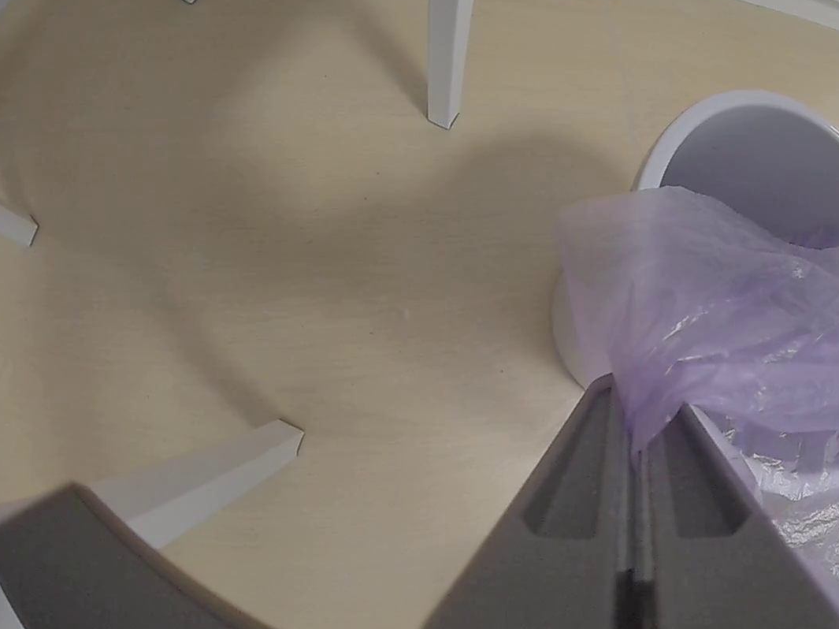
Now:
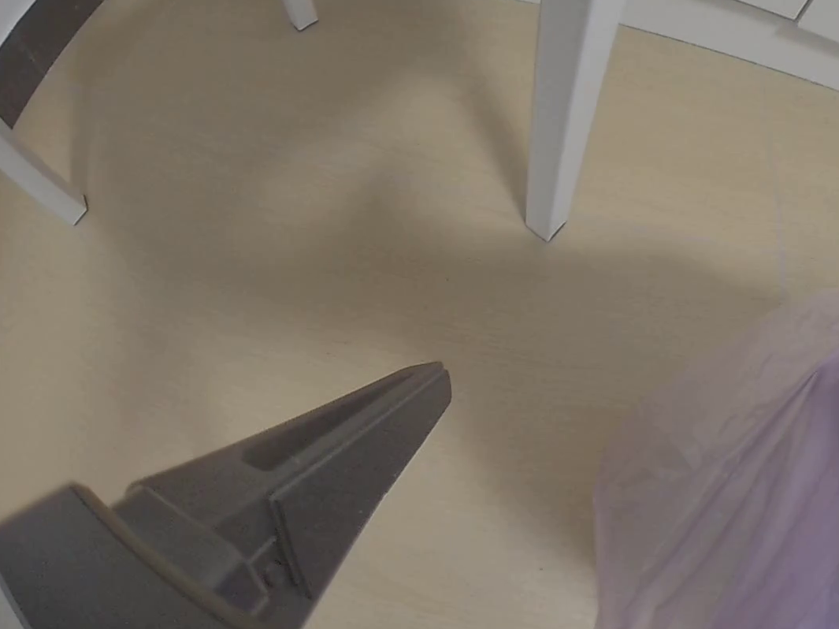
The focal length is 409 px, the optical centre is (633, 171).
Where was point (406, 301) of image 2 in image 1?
[348, 196]
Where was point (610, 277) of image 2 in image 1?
[501, 146]
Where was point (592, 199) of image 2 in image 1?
[475, 92]
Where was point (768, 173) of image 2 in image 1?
[613, 54]
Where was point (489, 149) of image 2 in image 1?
[385, 68]
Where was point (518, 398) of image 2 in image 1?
[451, 246]
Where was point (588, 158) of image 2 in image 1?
[466, 61]
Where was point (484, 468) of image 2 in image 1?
[439, 304]
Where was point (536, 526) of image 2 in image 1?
[488, 337]
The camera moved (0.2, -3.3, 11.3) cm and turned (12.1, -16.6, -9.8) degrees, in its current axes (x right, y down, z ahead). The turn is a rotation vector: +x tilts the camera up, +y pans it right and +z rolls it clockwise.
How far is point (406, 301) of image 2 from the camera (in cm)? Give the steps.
Match in image 1: (348, 196)
Lens distortion: too large to triangulate
Depth by eye ≈ 27.0 cm
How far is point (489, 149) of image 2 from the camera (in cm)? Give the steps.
Match in image 1: (385, 68)
Lens distortion: too large to triangulate
Depth by eye ≈ 35.6 cm
